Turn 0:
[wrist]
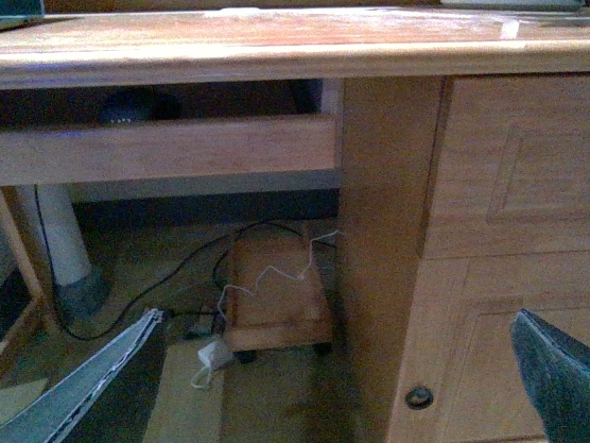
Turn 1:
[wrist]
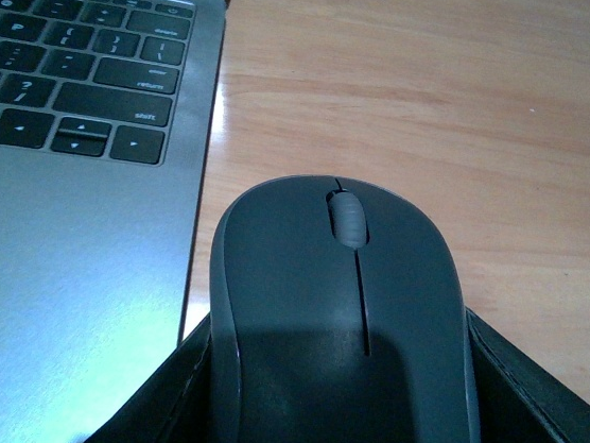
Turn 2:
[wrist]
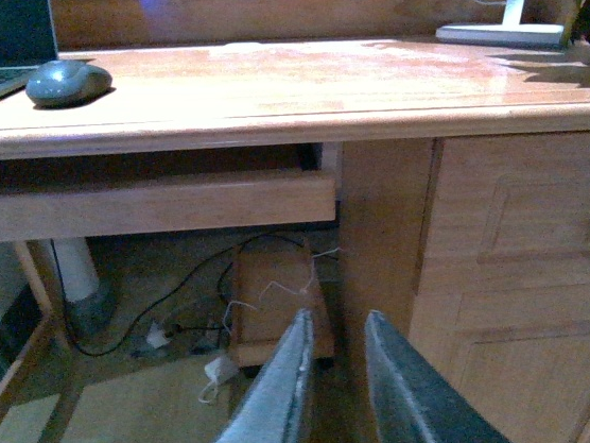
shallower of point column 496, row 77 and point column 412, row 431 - point column 412, row 431
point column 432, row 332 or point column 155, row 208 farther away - point column 432, row 332
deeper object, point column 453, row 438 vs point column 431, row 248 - point column 431, row 248
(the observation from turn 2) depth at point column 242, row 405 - 0.068 metres
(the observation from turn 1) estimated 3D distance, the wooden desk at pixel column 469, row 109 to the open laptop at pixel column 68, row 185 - 0.210 metres
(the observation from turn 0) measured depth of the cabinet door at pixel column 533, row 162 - 0.404 metres
